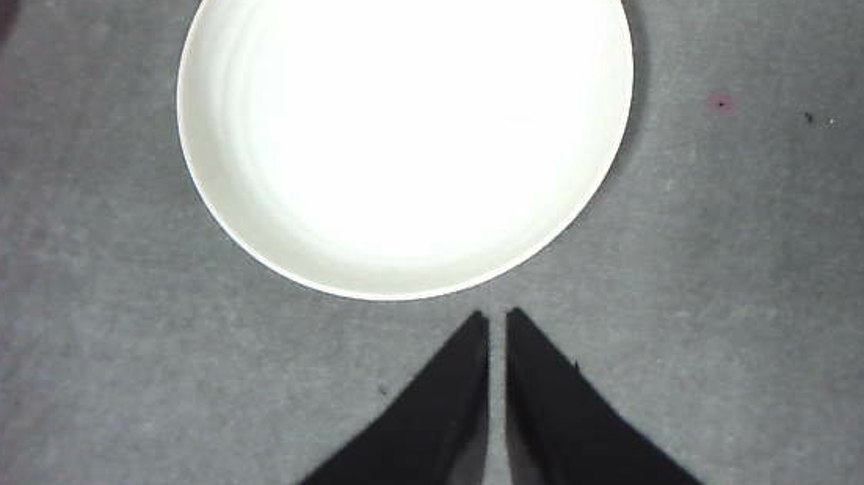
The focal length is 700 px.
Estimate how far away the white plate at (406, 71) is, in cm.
31.1
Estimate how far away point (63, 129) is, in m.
0.35
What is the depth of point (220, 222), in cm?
29.8
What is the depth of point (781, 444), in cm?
27.9
